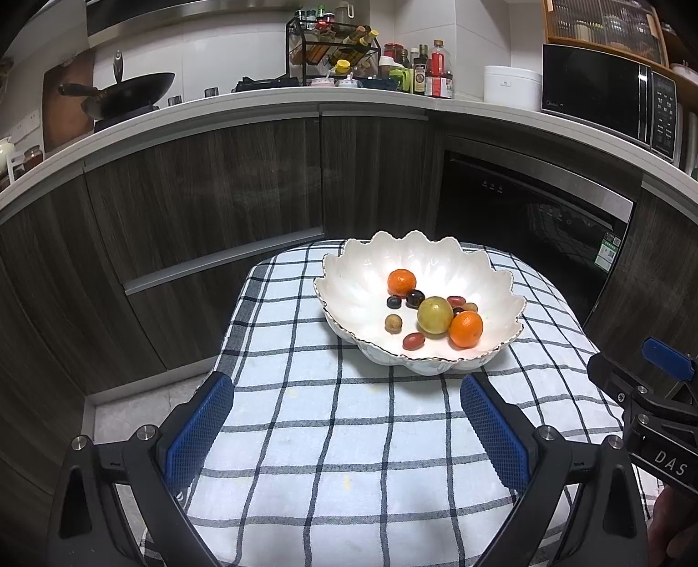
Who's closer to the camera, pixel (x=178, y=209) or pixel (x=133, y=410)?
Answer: pixel (x=178, y=209)
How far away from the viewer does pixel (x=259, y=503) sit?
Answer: ~17.8cm
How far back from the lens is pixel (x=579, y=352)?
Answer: ~30.3cm
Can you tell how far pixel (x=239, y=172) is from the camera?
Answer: ~58.0cm
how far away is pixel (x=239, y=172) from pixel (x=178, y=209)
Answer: ~16.8cm
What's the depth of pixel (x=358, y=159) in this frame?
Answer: ~71.1cm
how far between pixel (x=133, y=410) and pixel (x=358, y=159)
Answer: ~109.0cm
